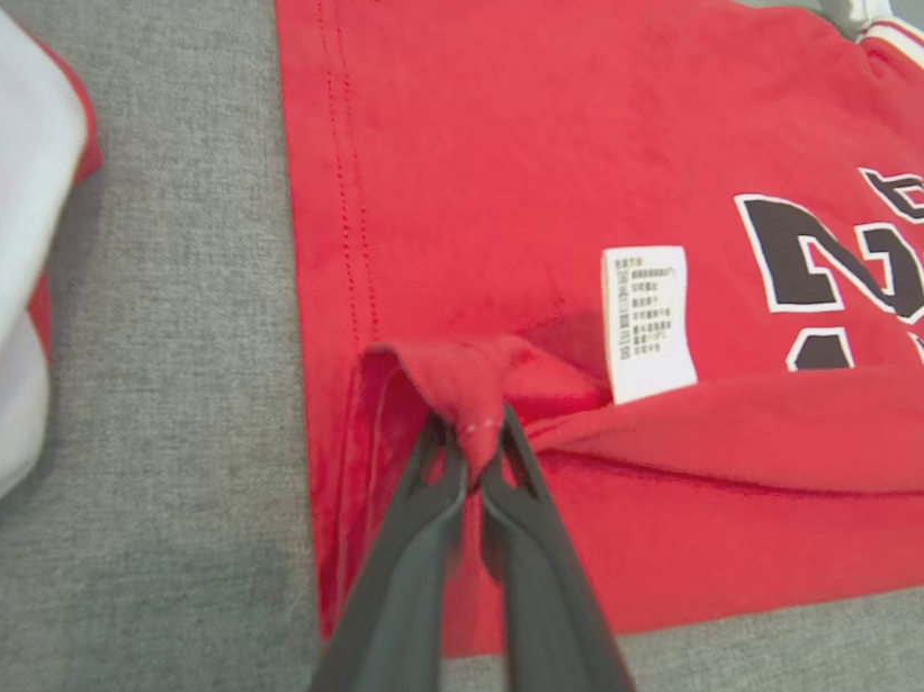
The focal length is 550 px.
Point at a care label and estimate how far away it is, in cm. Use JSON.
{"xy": [647, 322], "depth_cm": 12.0}
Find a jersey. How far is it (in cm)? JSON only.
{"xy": [525, 145], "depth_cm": 15.9}
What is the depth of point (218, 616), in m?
0.103
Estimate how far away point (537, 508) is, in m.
0.080
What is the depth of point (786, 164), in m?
0.193
